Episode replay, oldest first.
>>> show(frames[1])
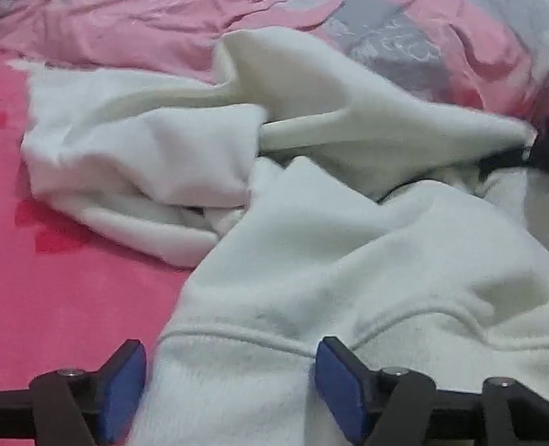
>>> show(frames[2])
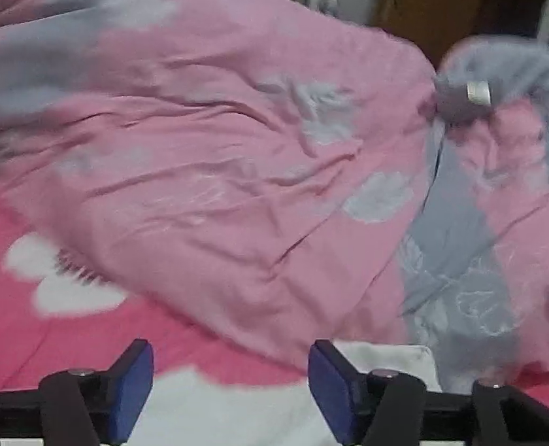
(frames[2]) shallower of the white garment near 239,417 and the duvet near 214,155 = The white garment.
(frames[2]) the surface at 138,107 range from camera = 61.3 cm.
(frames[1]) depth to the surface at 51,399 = 8.2 cm.
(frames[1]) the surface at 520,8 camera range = 69.6 cm.
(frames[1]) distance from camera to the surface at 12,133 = 36.6 cm.
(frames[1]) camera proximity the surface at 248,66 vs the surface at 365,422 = The surface at 365,422.
